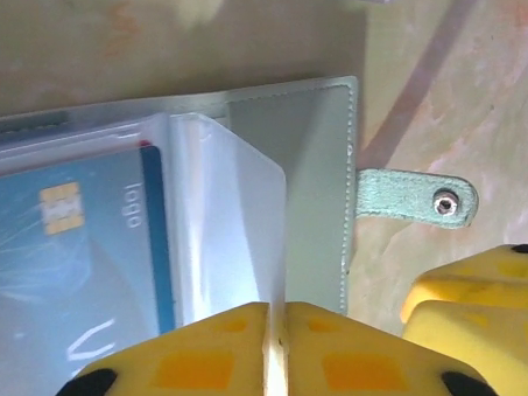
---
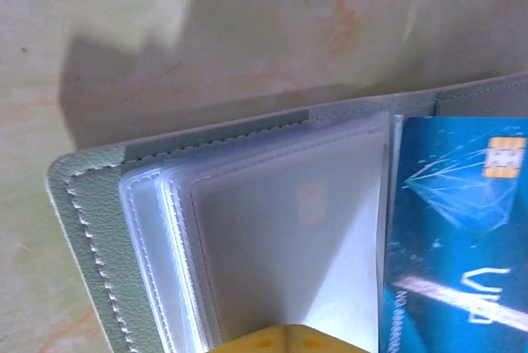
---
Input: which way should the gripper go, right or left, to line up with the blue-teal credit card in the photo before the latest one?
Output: left
